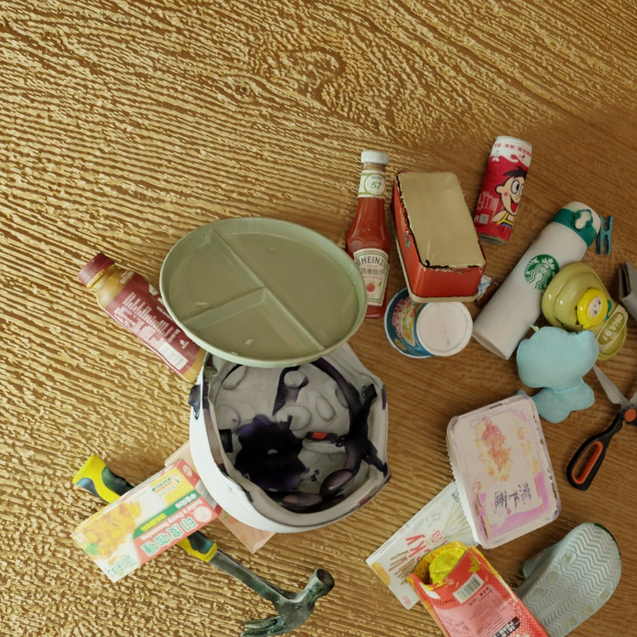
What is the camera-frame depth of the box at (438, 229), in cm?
97.0
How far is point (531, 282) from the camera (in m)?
1.03
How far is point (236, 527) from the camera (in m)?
0.98
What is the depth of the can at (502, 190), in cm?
105.1
